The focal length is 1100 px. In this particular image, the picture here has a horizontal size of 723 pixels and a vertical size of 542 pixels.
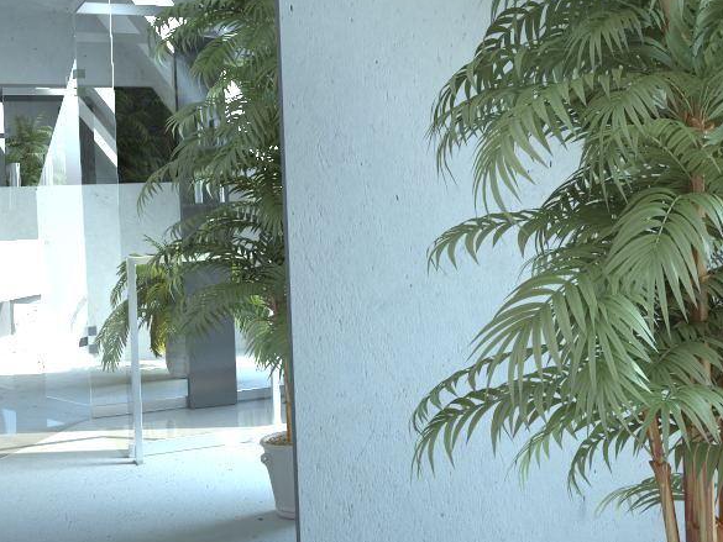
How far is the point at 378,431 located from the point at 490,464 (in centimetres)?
34

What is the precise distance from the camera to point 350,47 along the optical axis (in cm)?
267

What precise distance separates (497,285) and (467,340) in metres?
0.16

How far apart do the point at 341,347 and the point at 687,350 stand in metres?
1.21

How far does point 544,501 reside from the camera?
2.95 meters

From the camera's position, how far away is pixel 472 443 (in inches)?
112

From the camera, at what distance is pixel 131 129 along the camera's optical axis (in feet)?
8.22

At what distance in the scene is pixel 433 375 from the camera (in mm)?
2803

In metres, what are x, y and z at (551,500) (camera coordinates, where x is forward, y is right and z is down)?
(2.96, 0.51, 0.62)

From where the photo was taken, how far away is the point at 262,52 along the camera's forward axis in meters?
2.61

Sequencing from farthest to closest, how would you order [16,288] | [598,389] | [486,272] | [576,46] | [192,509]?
[486,272] → [192,509] → [16,288] → [576,46] → [598,389]

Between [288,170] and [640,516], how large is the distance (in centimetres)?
141

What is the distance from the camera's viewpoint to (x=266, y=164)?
263 cm

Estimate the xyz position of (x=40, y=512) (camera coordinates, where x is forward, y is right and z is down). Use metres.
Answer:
(2.47, -0.70, 0.53)

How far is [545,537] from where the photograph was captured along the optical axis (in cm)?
296

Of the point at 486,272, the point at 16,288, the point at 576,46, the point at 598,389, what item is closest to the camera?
the point at 598,389

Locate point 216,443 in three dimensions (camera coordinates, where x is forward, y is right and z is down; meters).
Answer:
(2.62, -0.34, 0.40)

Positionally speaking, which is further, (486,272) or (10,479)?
(486,272)

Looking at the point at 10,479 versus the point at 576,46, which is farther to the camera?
the point at 10,479

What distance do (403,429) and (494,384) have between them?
0.28m

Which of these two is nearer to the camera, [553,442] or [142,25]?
[142,25]

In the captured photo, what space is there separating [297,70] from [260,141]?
0.19 metres

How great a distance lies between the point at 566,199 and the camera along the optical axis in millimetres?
2011
